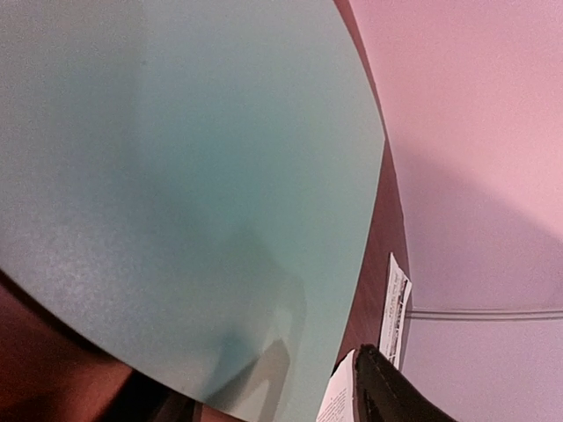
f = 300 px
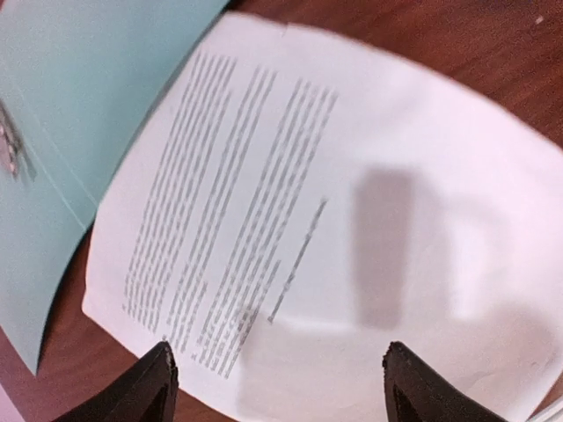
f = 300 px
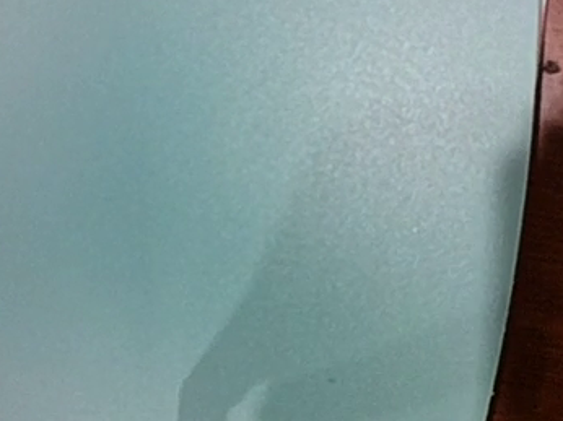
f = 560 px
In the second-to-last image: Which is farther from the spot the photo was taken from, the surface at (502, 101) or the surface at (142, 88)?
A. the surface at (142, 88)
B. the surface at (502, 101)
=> A
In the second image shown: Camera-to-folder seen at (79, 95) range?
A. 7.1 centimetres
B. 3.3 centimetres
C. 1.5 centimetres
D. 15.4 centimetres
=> D
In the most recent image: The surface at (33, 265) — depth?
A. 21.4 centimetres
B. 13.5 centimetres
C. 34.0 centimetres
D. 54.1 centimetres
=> B
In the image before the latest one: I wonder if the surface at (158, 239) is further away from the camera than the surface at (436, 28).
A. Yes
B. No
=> A
